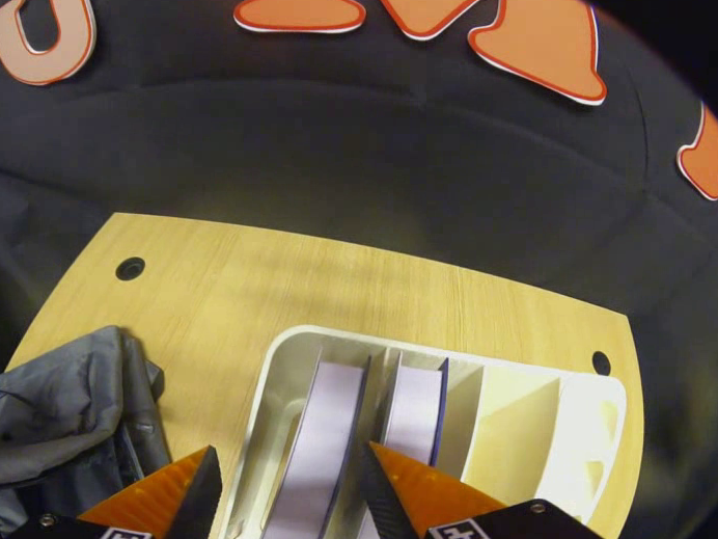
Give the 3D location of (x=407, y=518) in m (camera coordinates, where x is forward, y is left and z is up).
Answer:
(0.077, -0.022, -0.085)

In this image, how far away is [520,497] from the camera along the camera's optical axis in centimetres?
20.8

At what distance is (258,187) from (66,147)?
38.2 centimetres

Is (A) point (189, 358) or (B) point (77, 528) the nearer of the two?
(B) point (77, 528)

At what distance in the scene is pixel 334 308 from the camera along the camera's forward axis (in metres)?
0.468

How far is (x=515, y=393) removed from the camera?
0.272 m

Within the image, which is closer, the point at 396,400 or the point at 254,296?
the point at 396,400

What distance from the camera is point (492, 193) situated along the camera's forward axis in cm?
41.1

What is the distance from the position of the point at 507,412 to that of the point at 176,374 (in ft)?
1.310

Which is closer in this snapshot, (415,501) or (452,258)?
(415,501)

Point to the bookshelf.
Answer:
(579,423)

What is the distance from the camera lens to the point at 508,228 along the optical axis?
45.9 cm

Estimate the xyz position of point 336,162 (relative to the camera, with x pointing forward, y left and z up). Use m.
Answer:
(0.417, 0.022, 0.158)

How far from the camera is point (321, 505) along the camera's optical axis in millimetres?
130

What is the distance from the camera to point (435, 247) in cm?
53.7

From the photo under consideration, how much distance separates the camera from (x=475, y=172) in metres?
0.389

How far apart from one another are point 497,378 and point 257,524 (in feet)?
0.984

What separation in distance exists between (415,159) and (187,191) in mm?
370
